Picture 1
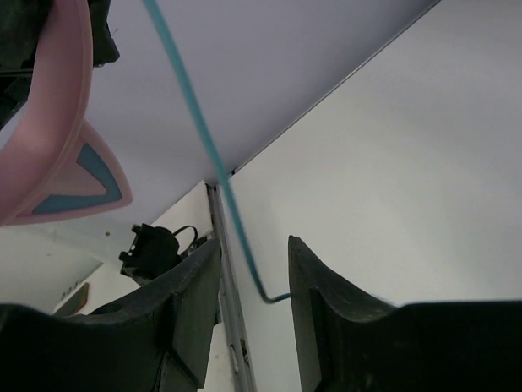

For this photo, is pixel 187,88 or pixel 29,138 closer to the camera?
Pixel 29,138
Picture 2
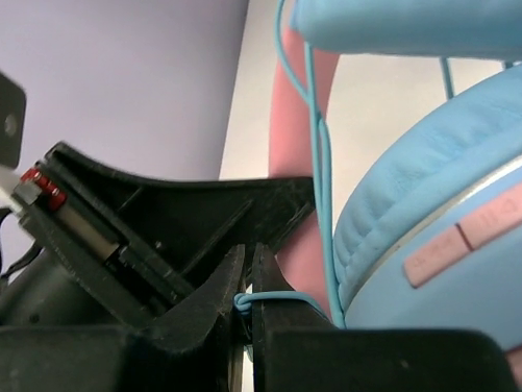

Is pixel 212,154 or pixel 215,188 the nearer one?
Pixel 215,188
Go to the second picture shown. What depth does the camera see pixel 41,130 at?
650 millimeters
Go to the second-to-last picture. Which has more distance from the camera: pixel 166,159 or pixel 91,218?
Pixel 166,159
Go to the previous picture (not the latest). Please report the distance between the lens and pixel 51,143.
122 millimeters
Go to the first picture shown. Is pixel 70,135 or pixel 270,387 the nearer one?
Pixel 70,135
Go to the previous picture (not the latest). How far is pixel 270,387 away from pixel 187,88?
549 millimeters
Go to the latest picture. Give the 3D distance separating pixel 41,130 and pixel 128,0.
275 millimeters
